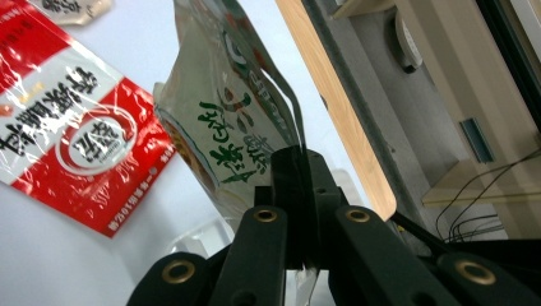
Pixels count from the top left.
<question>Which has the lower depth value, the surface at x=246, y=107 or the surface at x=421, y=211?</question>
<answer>The surface at x=246, y=107</answer>
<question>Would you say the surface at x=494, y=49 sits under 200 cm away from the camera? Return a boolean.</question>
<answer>True</answer>
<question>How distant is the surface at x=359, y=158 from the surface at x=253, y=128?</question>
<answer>~43.3 cm</answer>
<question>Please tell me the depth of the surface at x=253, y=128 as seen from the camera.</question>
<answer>~12.1 cm</answer>
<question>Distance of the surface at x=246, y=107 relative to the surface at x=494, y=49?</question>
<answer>~136.8 cm</answer>
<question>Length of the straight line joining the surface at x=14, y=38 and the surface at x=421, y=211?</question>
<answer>~170.4 cm</answer>
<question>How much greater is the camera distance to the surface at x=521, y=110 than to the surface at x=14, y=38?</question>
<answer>~82.0 cm</answer>
